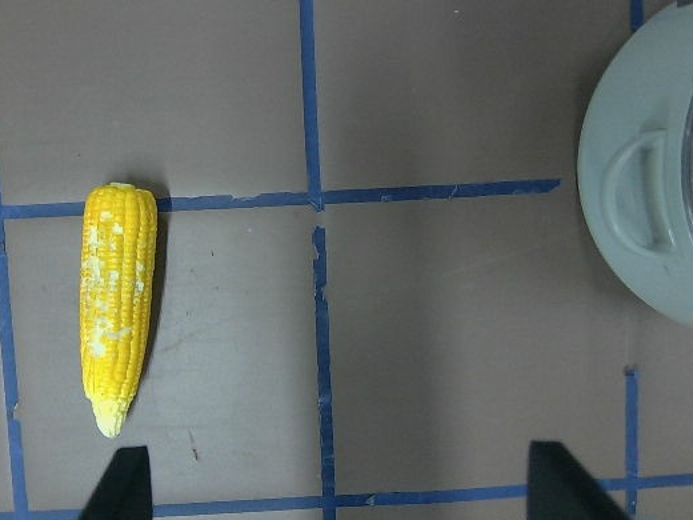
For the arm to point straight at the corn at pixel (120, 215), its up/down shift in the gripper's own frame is 4 centimetres up.
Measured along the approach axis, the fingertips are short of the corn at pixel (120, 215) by 26 centimetres.
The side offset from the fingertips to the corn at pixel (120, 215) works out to 13 centimetres left.
